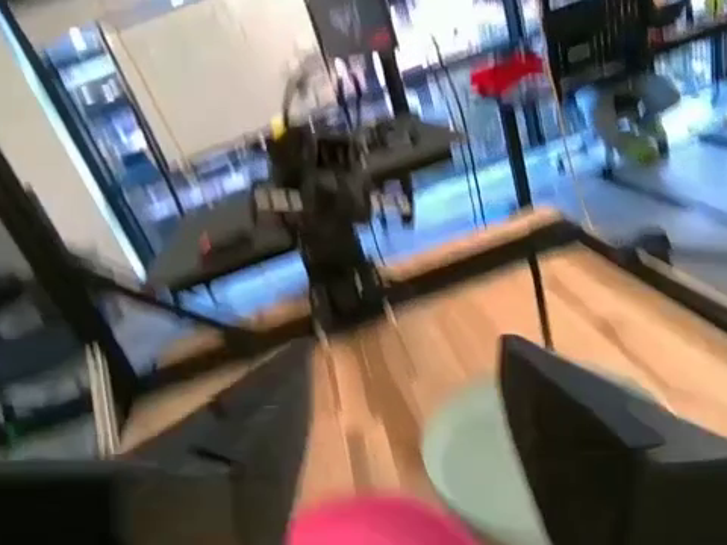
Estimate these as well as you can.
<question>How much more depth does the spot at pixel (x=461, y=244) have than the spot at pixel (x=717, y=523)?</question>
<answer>roughly 82.6 cm</answer>
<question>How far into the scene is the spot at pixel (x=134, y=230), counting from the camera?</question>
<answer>roughly 348.1 cm</answer>
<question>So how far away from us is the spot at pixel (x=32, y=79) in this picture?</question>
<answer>roughly 301.6 cm</answer>
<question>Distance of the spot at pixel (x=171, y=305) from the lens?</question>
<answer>roughly 72.9 cm</answer>
